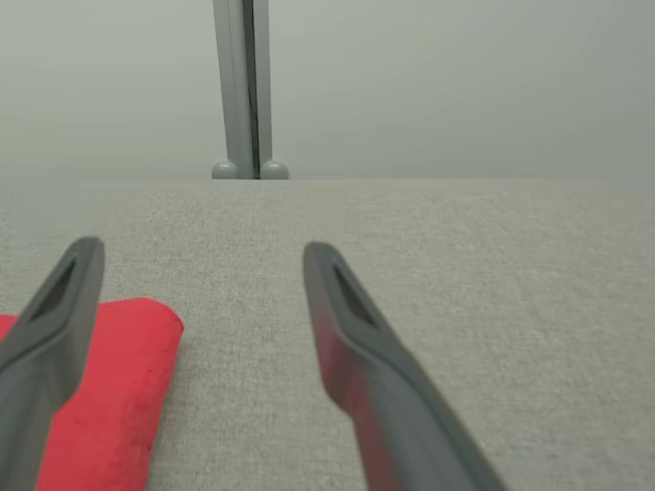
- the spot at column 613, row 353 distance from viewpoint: 10.6 inches
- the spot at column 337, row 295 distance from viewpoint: 3.6 inches
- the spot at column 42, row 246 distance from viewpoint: 12.4 inches
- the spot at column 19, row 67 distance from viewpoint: 24.2 inches
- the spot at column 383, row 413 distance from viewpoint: 3.0 inches
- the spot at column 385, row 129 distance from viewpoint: 26.8 inches
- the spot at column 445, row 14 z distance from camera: 23.8 inches
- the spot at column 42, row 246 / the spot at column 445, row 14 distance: 20.0 inches
